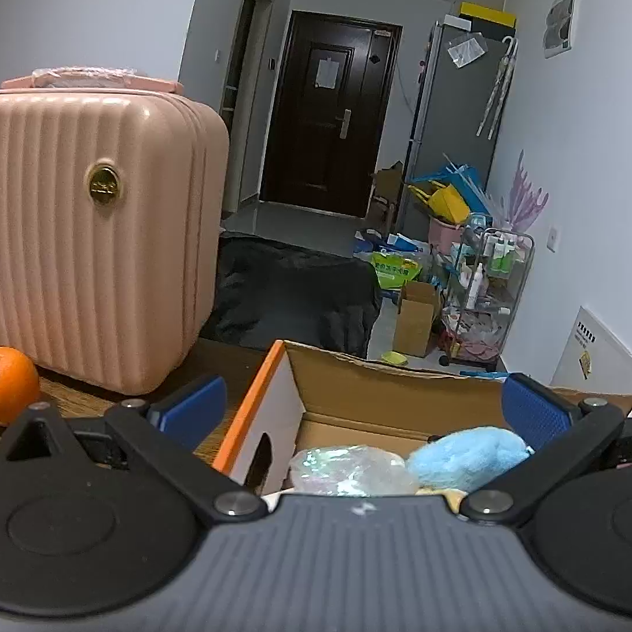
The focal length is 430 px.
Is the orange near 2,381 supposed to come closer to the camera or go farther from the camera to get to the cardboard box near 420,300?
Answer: farther
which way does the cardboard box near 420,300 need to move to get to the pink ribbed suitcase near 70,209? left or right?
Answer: left
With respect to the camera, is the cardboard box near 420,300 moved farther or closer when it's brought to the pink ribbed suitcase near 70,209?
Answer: closer
